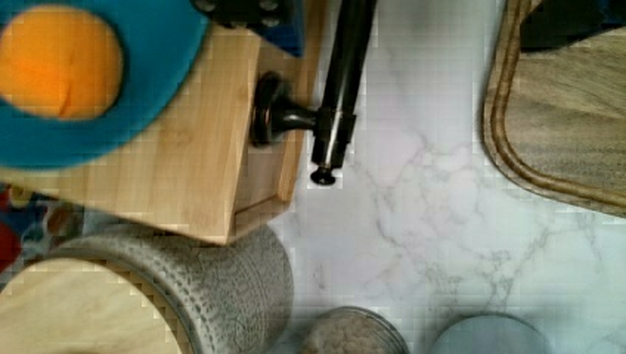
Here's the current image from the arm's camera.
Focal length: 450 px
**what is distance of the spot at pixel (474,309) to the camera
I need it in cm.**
36.1cm.

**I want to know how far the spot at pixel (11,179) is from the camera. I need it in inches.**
11.4in.

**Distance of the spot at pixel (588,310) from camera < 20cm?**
No.

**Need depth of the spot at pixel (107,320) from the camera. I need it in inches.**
10.2in.

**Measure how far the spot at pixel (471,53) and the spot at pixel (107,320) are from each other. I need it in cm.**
30.1cm.

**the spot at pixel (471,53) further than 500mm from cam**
No.

